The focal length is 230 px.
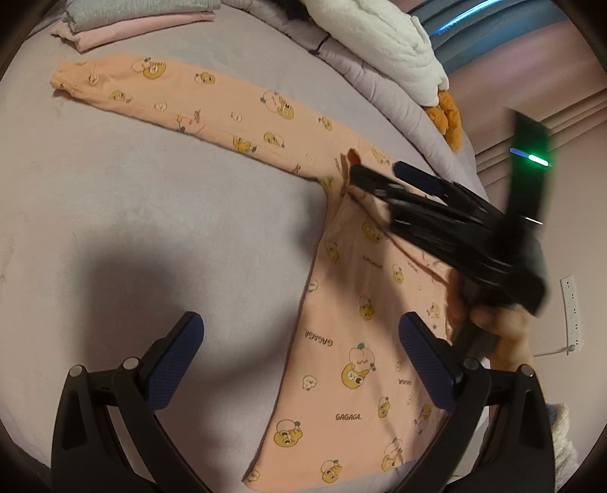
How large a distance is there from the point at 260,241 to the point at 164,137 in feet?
0.381

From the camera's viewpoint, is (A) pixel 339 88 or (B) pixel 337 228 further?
(A) pixel 339 88

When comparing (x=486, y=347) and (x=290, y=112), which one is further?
(x=290, y=112)

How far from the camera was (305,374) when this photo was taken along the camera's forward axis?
16.4cm

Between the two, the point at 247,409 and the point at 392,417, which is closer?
the point at 247,409

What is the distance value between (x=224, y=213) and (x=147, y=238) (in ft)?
0.193

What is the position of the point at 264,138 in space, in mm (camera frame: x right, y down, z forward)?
(-37, -104, 208)

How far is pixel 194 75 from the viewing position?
17.9 centimetres

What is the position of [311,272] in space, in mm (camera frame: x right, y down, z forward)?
(7, 23, 200)

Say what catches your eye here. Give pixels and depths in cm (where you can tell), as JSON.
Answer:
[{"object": "cuff", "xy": [63, 79]}, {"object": "peach shirt", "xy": [352, 341], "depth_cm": 20.3}, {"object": "bed", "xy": [151, 212], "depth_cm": 12.8}]

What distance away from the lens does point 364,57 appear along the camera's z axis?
0.358m

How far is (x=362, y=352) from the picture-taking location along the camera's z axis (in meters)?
0.206

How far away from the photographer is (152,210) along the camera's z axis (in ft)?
0.422

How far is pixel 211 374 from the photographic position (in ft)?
0.398

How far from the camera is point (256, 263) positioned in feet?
0.543

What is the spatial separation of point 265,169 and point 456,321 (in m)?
0.207

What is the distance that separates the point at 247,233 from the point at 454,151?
2.638 feet

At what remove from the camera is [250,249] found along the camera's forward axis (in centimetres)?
16.6
